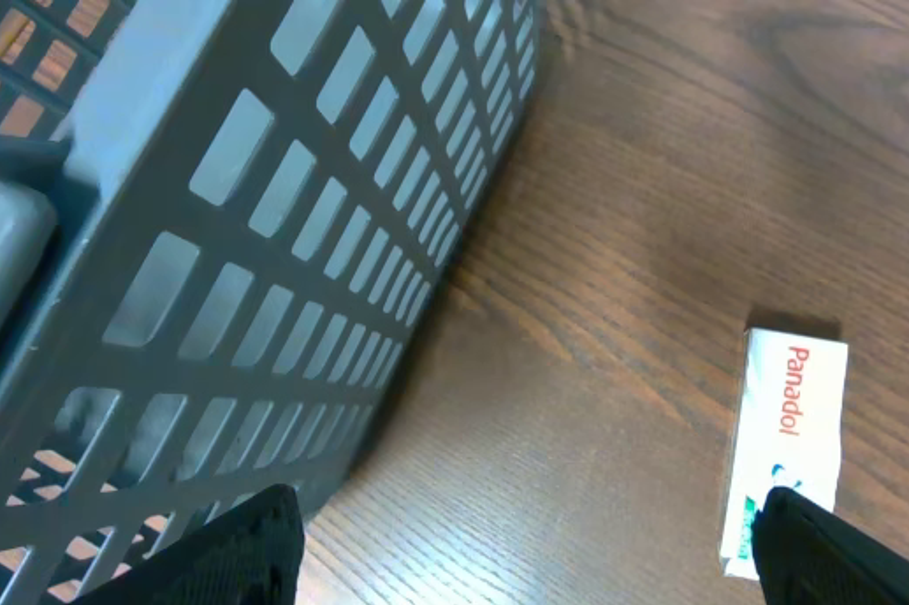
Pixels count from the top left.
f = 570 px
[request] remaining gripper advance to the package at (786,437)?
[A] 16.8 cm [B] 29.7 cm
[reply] A
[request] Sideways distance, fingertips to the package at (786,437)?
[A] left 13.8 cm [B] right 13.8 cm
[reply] B
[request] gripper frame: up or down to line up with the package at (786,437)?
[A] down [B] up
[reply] A
